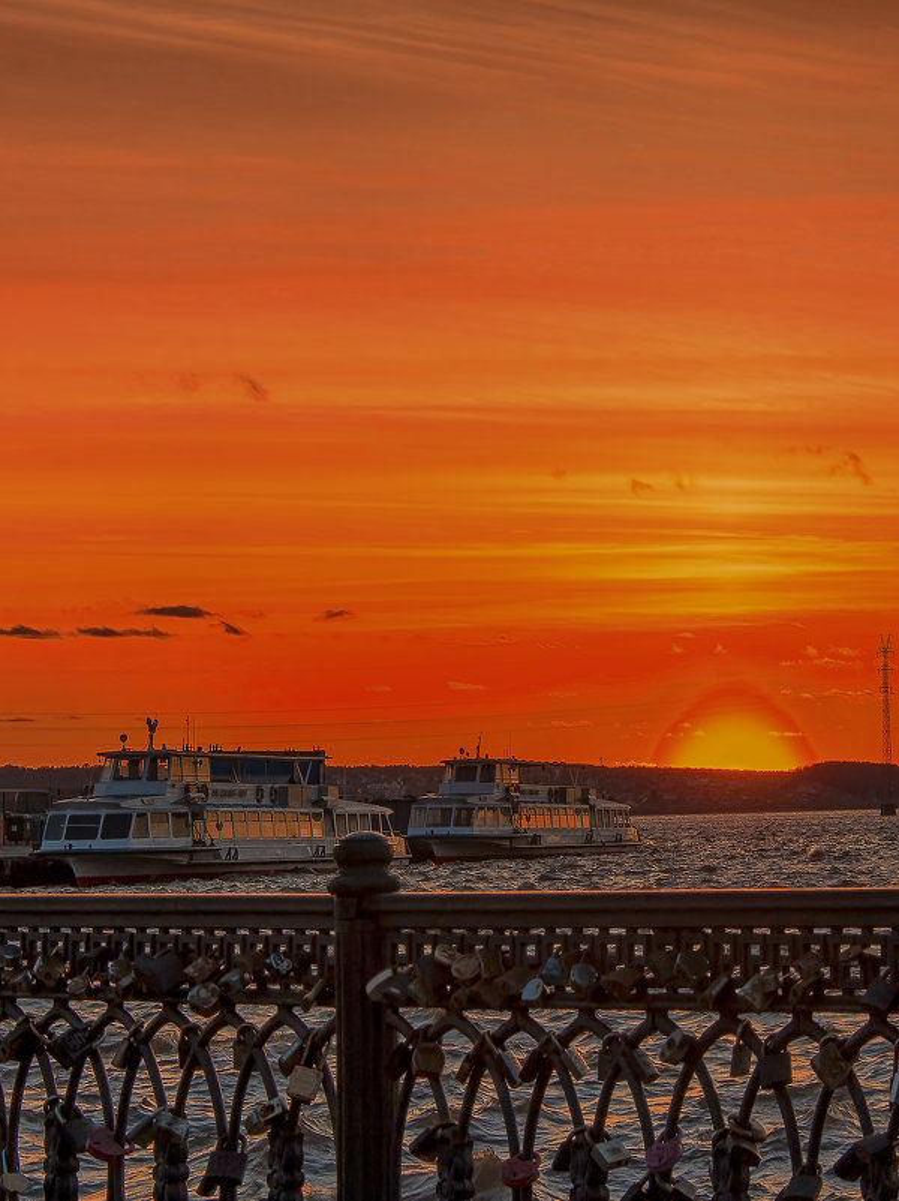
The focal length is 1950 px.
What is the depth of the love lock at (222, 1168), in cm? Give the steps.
Edges: (225, 1142), (205, 1197)
Physical size ≈ 15.1 cm
Size in the image = √((225 - 205)² + (1197 - 1142)²) = 59 px
Depth = focal length × physical size / size in the image = 1950 × 15.1 / 59 = 499.1 cm
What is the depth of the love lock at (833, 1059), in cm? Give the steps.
Edges: (831, 1035), (831, 1090)
Physical size ≈ 12.3 cm
Size in the image = 1090 - 1035 = 55 px
Depth = focal length × physical size / size in the image = 1950 × 12.3 / 55 = 436.1 cm
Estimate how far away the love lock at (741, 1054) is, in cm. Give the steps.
Edges: (748, 1022), (736, 1079)
Physical size ≈ 13.7 cm
Size in the image = √((748 - 736)² + (1079 - 1022)²) = 58 px
Depth = focal length × physical size / size in the image = 1950 × 13.7 / 58 = 460.6 cm
